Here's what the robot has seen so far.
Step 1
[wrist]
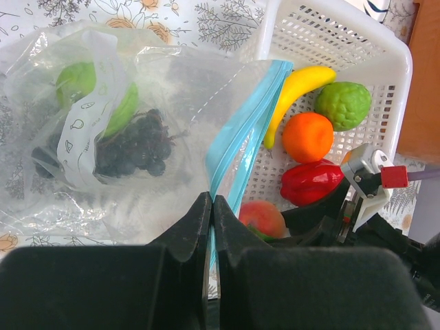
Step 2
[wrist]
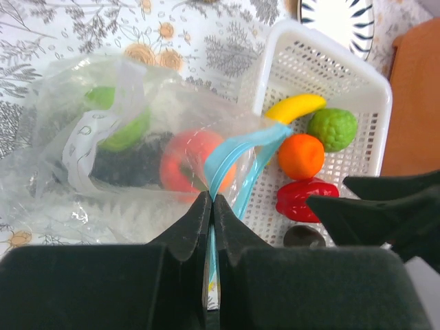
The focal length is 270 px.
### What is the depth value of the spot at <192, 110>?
36.5 cm

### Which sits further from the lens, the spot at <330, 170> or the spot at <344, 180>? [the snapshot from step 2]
the spot at <330, 170>

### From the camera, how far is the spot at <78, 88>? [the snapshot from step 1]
25.5 cm

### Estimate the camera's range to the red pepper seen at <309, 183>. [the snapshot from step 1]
38.2 cm

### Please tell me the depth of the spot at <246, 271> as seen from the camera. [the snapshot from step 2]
3.3 cm

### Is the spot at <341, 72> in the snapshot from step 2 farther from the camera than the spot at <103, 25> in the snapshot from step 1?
yes

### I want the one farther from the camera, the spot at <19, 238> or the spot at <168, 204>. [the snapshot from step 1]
the spot at <168, 204>

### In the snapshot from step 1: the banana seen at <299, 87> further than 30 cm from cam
yes

